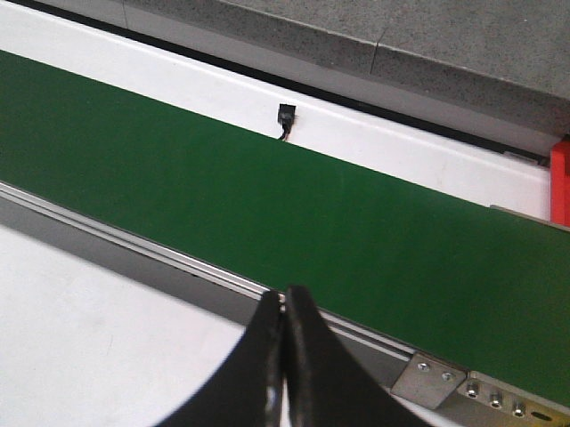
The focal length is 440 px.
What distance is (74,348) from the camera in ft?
1.101

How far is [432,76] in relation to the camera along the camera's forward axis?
1.569ft

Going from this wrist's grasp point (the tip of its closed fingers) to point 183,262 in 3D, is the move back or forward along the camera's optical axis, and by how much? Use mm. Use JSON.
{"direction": "forward", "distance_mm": 205}

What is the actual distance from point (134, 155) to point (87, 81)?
0.124 meters

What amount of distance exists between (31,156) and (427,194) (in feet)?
1.096

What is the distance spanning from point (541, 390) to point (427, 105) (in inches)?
13.49

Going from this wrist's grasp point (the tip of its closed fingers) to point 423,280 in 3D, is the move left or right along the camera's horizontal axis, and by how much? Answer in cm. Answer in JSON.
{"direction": "right", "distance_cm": 9.8}

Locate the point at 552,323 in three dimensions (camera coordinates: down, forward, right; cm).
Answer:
(8.1, 29.9, 18.2)

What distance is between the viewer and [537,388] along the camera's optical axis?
268 mm

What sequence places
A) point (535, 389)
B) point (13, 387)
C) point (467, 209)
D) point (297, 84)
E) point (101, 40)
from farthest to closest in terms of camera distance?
point (101, 40) > point (297, 84) > point (467, 209) > point (13, 387) > point (535, 389)

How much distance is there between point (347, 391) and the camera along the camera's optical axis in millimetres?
68

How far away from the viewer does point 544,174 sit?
50.0 centimetres

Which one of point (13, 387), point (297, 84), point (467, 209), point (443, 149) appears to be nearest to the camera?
point (13, 387)

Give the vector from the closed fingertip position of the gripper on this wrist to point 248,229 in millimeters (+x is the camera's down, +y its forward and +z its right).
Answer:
(-12, 217, -29)

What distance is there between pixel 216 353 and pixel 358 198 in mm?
166

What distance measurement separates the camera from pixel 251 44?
56.0 centimetres

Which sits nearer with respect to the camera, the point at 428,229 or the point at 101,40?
the point at 428,229

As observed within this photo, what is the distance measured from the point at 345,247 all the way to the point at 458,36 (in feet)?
1.068

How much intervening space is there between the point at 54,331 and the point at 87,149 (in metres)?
0.151

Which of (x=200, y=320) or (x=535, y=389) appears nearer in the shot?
(x=535, y=389)

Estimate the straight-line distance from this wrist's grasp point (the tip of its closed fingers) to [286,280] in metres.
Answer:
0.191

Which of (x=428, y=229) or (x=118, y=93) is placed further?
(x=118, y=93)

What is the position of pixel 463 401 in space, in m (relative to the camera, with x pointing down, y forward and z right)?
(0.131, 0.293, 0.120)

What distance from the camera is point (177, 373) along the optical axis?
0.328m

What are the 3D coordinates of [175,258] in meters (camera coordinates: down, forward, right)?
(0.040, 0.320, -0.078)

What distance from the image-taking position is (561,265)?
1.087ft

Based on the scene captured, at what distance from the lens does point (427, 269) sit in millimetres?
320
